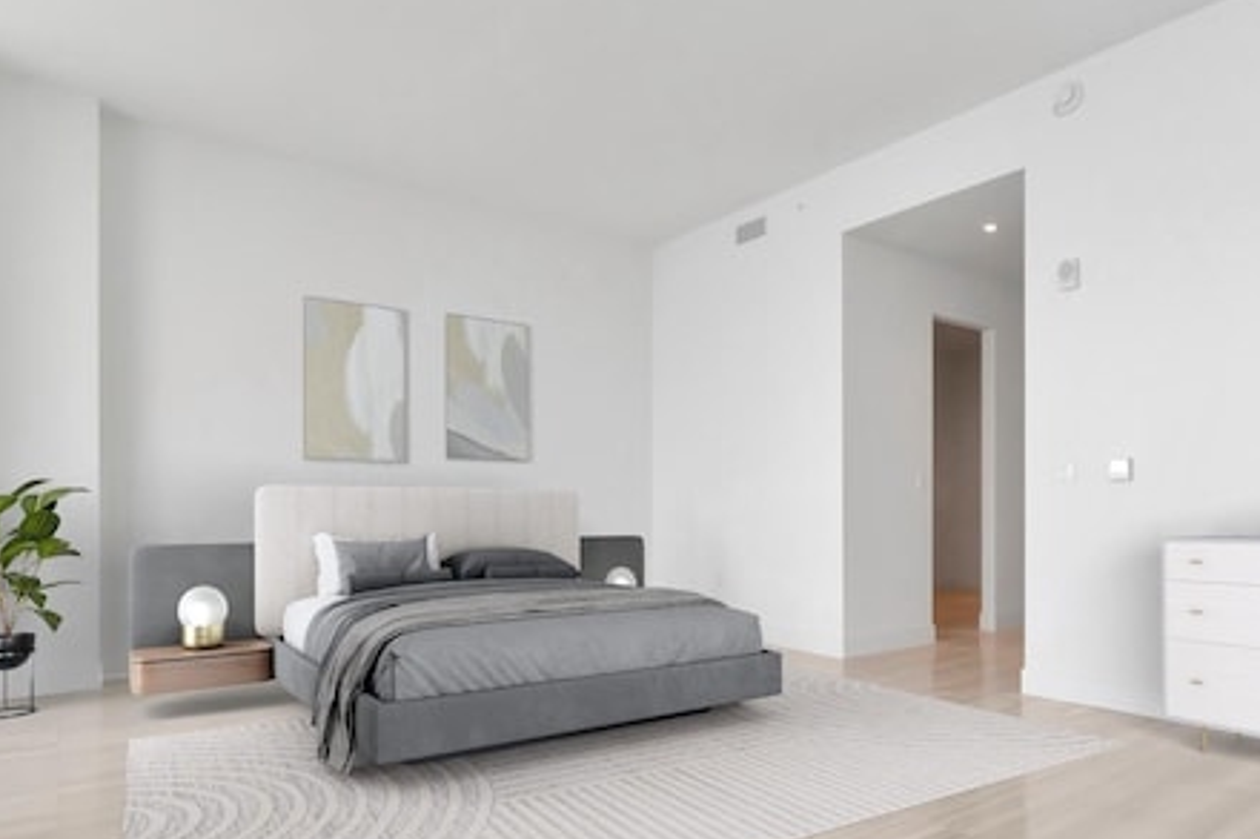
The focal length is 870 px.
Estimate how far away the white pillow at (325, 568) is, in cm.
466.4
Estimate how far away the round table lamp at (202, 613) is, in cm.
425.8
